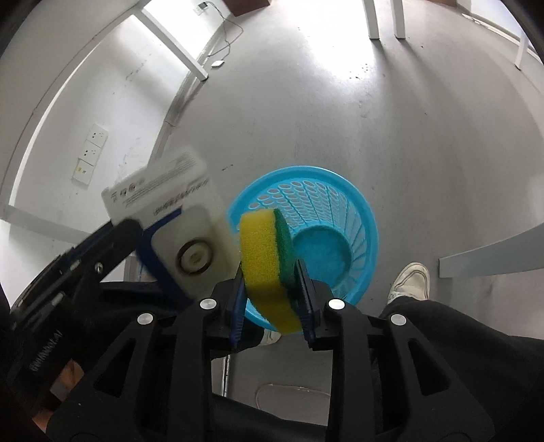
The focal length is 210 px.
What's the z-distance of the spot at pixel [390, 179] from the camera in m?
Approximately 0.49 m

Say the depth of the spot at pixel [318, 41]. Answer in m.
Approximately 0.77 m

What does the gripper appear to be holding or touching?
A yellow and green, sponge-like object

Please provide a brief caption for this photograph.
Gripper above a turquoise basket

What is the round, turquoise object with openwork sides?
A plastic basket

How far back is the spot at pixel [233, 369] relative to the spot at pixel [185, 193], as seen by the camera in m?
Approximately 0.38 m

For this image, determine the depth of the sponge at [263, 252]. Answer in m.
Approximately 0.11 m

